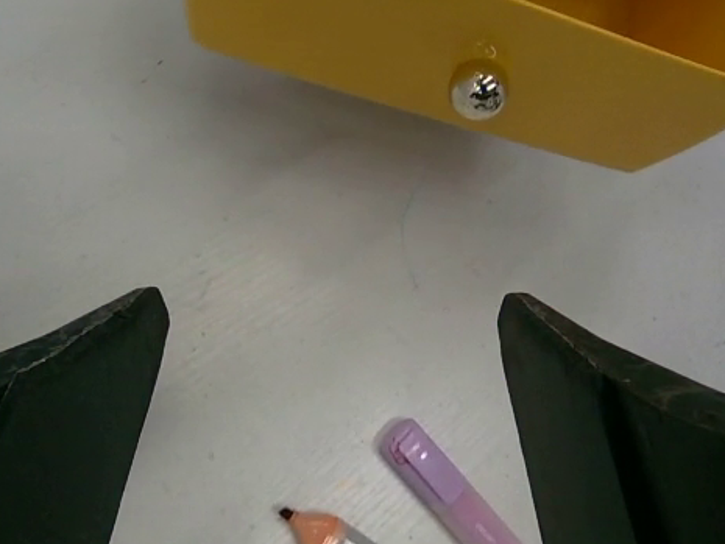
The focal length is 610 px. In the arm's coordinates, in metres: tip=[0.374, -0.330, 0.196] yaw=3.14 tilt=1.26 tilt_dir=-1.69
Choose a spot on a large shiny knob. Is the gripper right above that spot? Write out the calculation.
Large shiny knob: at (479, 83)
Going straight down, the gripper lands at: (229, 385)
Gap right in the picture ≈ 0.064 m
Gap up in the picture ≈ 0.095 m
Picture right, in the arm's axes = (cos(yaw), sin(yaw)) = (cos(3.14), sin(3.14)) = (-1.000, 0.002)
Picture up, in the arm's axes = (-sin(yaw), cos(yaw)) = (-0.002, -1.000)
Move = gap right × picture right + gap up × picture up = 0.064 × (-1.000, 0.002) + 0.095 × (-0.002, -1.000) = (-0.064, -0.095) m
Goal = tip + move = (0.374, -0.330) + (-0.064, -0.095) = (0.310, -0.425) m
Length of the move = √((-0.064)² + (-0.095)²) = 0.115 m
Lined up (within 0.02 m)? 0.115 ≥ 0.02, so no
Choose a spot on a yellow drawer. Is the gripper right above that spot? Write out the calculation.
Yellow drawer: at (618, 16)
Going straight down, the gripper lands at: (229, 385)
Gap right in the picture ≈ 0.168 m
Gap up in the picture ≈ 0.177 m
Picture right, in the arm's axes = (cos(yaw), sin(yaw)) = (cos(3.14), sin(3.14)) = (-1.000, 0.002)
Picture up, in the arm's axes = (-sin(yaw), cos(yaw)) = (-0.002, -1.000)
Move = gap right × picture right + gap up × picture up = 0.168 × (-1.000, 0.002) + 0.177 × (-0.002, -1.000) = (-0.168, -0.177) m
Goal = tip + move = (0.374, -0.330) + (-0.168, -0.177) = (0.206, -0.507) m
Length of the move = √((-0.168)² + (-0.177)²) = 0.244 m
Lined up (within 0.02 m)? 0.244 ≥ 0.02, so no
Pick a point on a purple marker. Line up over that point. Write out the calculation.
Purple marker: at (420, 463)
Going straight down, the gripper lands at: (229, 385)
Gap right in the picture ≈ 0.095 m
Gap up in the picture ≈ -0.036 m
Picture right, in the arm's axes = (cos(yaw), sin(yaw)) = (cos(3.14), sin(3.14)) = (-1.000, 0.002)
Picture up, in the arm's axes = (-sin(yaw), cos(yaw)) = (-0.002, -1.000)
Move = gap right × picture right + gap up × picture up = 0.095 × (-1.000, 0.002) + (-0.036) × (-0.002, -1.000) = (-0.095, 0.036) m
Goal = tip + move = (0.374, -0.330) + (-0.095, 0.036) = (0.279, -0.294) m
Length of the move = √((-0.095)² + 0.036²) = 0.102 m
Lined up to begin with (within 0.02 m)? 0.102 ≥ 0.02, so no
